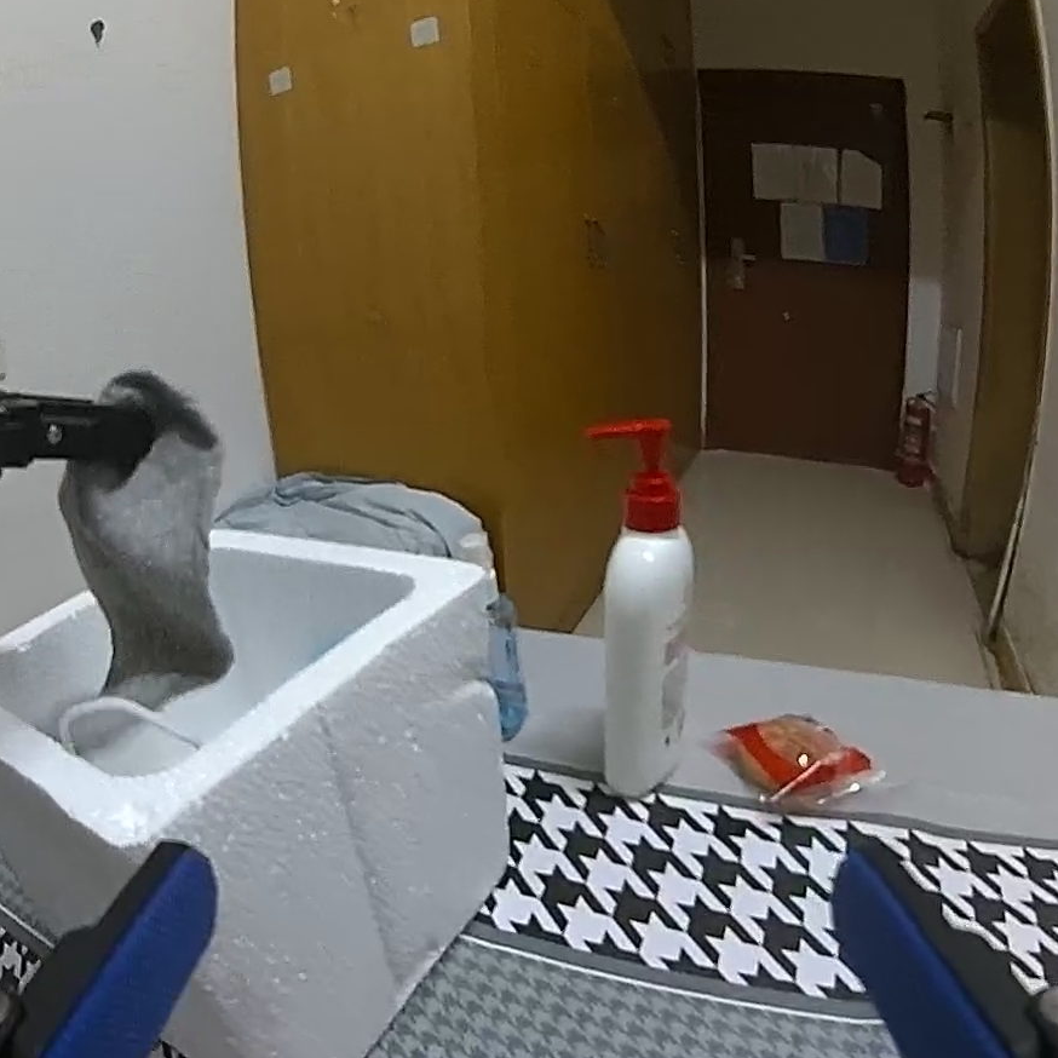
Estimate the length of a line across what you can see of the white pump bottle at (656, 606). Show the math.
Real span ~ 4.5 cm
Opposite edges: (603, 609), (691, 605)
Span in the image = sqrt((691 - 603)**2 + (609 - 605)**2) = 88 px
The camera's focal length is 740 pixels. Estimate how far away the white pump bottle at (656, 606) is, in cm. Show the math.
Distance from the camera = focal length * real span / span in the image = 740 * 4.5 / 88 = 37.8 cm
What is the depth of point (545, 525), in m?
1.822
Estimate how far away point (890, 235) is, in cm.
290.8
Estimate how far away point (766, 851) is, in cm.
35.7
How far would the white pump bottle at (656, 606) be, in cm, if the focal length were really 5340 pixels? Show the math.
Distance from the camera = focal length * real span / span in the image = 5340 * 4.5 / 88 = 273.1 cm
